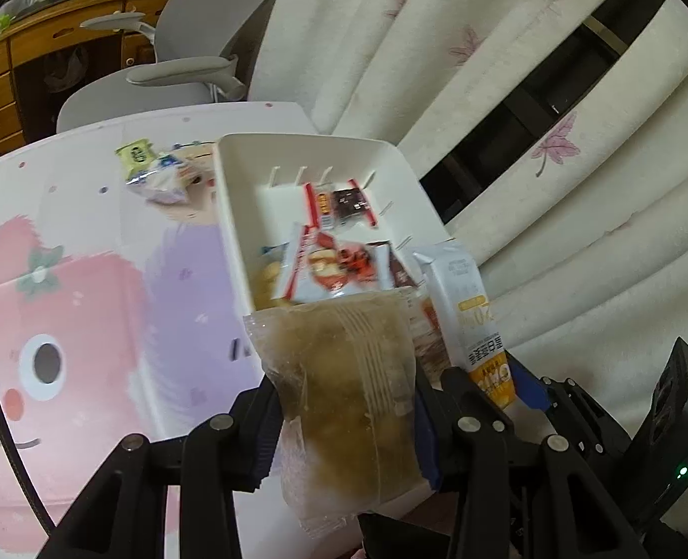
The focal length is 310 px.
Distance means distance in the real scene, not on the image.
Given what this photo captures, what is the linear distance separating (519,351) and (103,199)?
539 millimetres

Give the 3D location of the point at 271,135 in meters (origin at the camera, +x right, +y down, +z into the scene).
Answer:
(-0.081, -0.161, 0.312)

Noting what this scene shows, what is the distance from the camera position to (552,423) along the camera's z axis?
0.144 metres

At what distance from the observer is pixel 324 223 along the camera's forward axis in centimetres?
38.2

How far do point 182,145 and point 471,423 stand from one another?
0.456m

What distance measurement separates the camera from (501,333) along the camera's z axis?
0.975 ft

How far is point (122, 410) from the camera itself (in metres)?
0.209

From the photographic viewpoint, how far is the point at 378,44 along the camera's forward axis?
33.5 centimetres

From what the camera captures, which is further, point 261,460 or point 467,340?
point 467,340

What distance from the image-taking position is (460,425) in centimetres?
7.3

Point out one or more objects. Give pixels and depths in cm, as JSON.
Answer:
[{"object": "cartoon-print table", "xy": [92, 324], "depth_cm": 22.8}]

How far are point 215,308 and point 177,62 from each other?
0.507 metres

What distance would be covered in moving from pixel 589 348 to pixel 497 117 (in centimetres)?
41.4

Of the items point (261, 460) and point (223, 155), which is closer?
point (261, 460)

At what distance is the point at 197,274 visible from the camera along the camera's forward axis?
0.979 feet

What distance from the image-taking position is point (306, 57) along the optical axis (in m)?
0.485

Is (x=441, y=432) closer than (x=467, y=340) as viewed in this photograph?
Yes

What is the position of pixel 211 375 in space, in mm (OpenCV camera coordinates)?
(-125, 89, 261)
